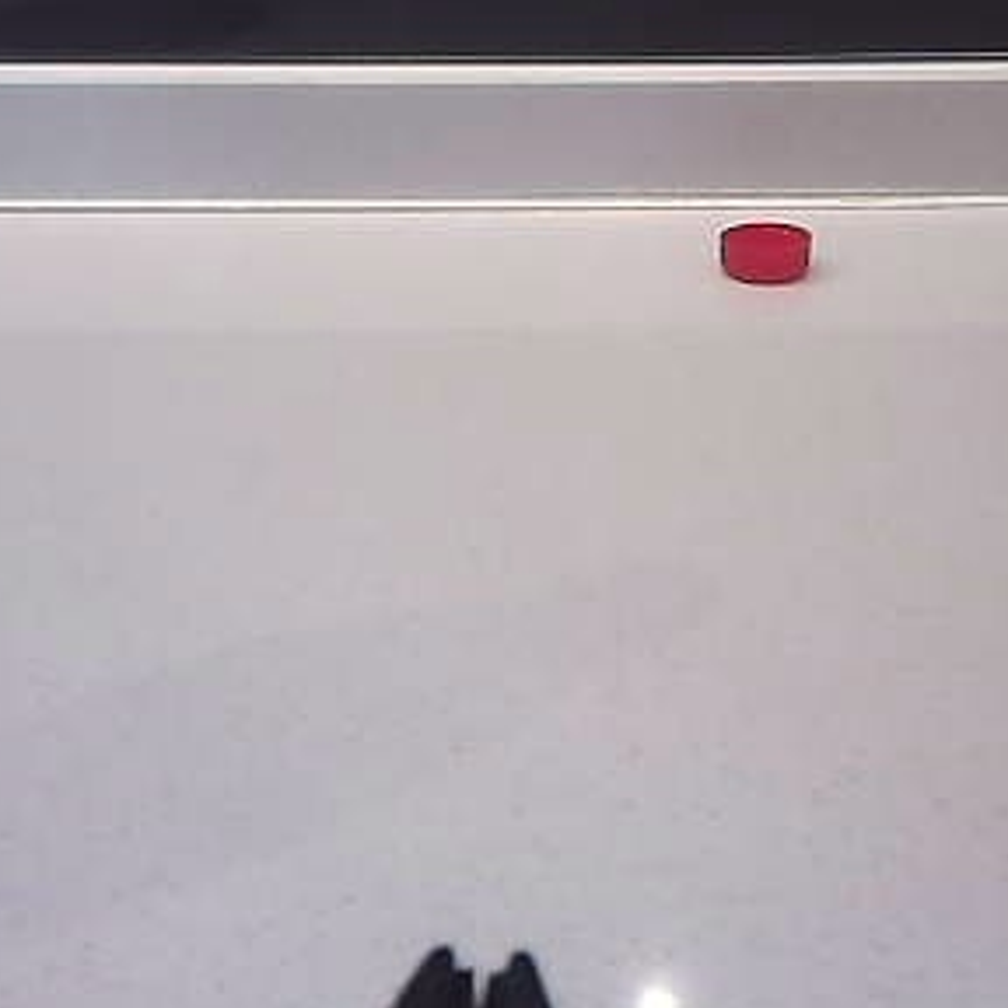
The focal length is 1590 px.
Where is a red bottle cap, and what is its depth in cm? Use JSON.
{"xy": [771, 250], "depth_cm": 57.2}
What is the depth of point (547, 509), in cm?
41.0
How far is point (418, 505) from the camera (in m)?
0.413
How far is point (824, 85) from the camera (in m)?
0.633
